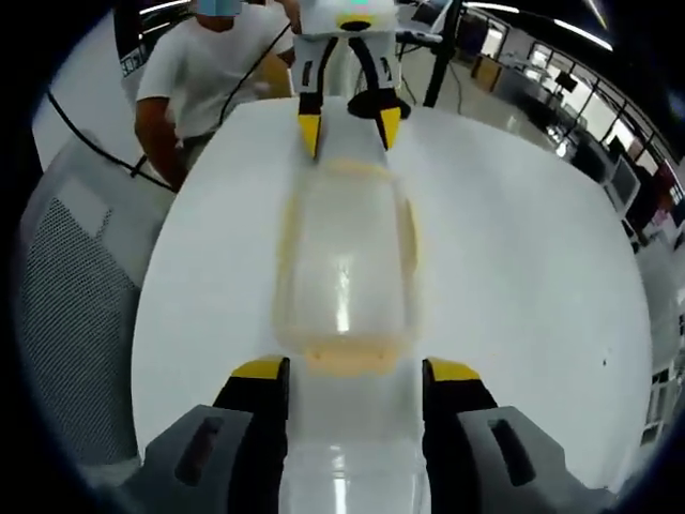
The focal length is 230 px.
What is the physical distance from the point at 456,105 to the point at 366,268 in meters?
2.982

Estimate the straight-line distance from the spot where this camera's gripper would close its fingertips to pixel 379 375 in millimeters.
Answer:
34

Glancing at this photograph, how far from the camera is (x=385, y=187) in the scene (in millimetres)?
228

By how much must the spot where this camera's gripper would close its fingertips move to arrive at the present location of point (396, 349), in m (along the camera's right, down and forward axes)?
(0.022, 0.010, 0.028)

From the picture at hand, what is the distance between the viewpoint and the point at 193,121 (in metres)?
0.509

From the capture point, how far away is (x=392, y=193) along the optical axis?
0.739 ft

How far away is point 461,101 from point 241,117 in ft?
10.303

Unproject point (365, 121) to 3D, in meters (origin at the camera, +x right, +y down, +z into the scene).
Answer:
(0.021, -0.209, 0.295)

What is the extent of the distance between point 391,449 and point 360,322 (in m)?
0.103

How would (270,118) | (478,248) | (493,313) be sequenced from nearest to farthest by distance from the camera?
(493,313) < (478,248) < (270,118)

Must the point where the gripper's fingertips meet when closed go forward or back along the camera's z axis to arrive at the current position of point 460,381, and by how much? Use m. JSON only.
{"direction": "back", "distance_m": 0.053}

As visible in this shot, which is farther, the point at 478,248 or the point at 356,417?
the point at 478,248

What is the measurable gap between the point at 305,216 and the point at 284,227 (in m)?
0.022

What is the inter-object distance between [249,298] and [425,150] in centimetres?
27.5

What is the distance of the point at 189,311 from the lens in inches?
6.08

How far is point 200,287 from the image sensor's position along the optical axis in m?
0.165

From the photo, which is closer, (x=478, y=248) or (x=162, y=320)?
(x=162, y=320)

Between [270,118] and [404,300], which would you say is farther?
[270,118]

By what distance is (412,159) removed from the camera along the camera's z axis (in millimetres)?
258

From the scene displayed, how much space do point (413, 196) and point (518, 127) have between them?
11.794 ft

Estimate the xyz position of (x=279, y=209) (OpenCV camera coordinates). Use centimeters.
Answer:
(-6.8, -4.9, 20.7)

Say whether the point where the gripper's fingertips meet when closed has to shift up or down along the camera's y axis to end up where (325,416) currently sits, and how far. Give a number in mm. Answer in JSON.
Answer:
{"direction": "down", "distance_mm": 53}

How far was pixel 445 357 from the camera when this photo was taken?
0.509 feet

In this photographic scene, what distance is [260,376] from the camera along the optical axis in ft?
0.280

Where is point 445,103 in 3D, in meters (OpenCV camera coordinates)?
(1.126, -1.878, 2.056)

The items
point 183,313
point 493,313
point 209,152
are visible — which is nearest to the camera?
point 183,313

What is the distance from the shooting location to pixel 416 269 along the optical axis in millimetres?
188
